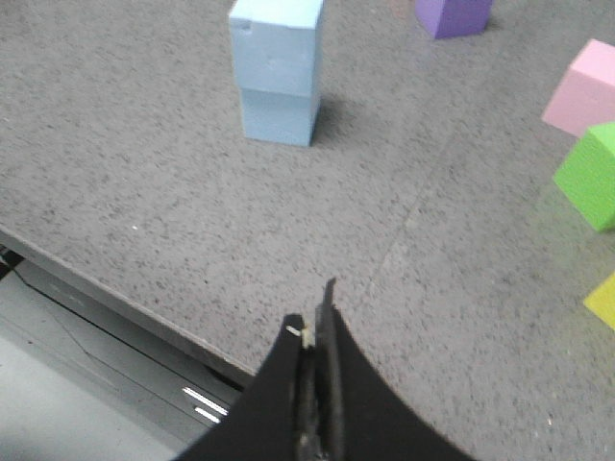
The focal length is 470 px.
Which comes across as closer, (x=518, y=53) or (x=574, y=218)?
(x=574, y=218)

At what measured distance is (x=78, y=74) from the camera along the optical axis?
0.472 metres

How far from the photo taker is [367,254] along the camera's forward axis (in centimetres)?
35.5

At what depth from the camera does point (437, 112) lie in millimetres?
456

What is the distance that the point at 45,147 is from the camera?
1.348ft

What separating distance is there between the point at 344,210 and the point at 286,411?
31.0 cm

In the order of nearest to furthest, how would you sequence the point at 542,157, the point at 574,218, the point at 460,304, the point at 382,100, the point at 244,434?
the point at 244,434, the point at 460,304, the point at 574,218, the point at 542,157, the point at 382,100

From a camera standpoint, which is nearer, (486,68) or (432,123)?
(432,123)

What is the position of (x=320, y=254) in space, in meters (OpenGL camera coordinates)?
(0.012, -0.027, -0.354)

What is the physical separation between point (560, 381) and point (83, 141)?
0.411m

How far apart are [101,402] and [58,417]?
94 mm

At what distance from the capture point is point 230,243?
35.7 centimetres

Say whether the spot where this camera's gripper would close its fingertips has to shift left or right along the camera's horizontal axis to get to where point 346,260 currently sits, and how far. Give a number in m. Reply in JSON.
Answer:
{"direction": "right", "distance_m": 0.028}

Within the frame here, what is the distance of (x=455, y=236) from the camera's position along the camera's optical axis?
36.8 cm

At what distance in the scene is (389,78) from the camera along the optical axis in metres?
0.488

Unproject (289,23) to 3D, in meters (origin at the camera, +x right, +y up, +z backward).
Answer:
(-0.010, 0.136, -0.330)

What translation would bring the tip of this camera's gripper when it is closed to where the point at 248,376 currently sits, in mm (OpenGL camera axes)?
(-39, -68, -186)

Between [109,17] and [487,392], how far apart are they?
1.736 ft

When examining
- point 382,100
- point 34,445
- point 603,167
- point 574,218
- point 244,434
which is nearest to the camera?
point 244,434

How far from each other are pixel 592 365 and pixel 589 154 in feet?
0.518

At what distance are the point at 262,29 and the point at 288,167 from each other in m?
0.116

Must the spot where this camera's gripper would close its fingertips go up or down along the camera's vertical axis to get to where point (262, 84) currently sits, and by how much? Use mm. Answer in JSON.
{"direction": "up", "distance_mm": 138}

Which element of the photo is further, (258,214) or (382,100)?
(382,100)

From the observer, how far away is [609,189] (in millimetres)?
354

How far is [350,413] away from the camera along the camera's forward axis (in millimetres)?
73

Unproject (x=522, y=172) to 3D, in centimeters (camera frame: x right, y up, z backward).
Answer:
(18.8, 4.1, -41.2)

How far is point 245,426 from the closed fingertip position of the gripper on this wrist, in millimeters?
48
